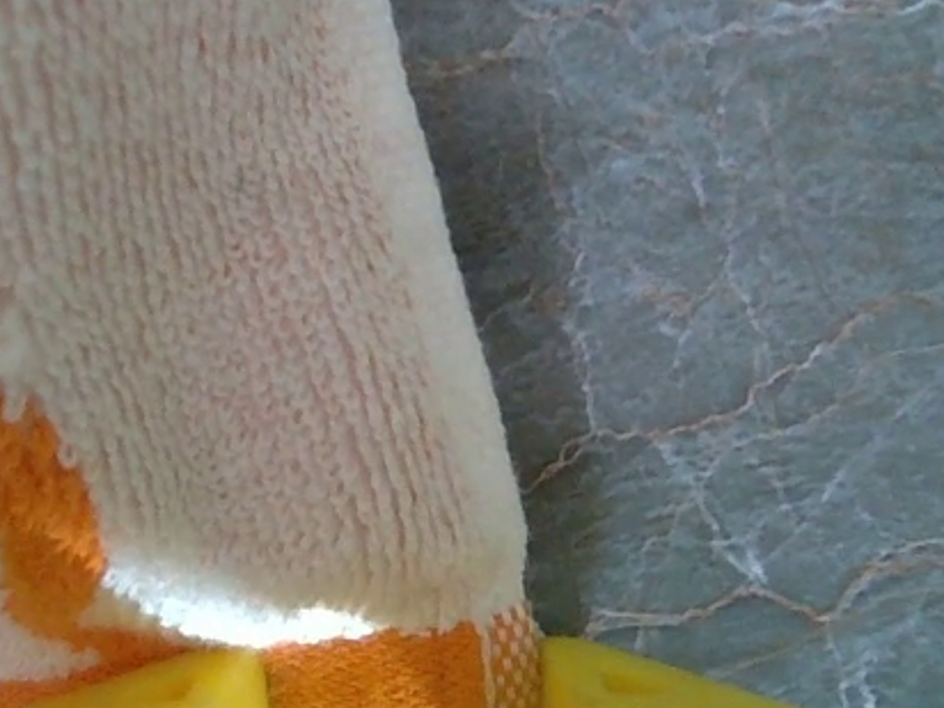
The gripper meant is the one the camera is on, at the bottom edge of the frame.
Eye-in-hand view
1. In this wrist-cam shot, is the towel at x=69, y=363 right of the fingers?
no
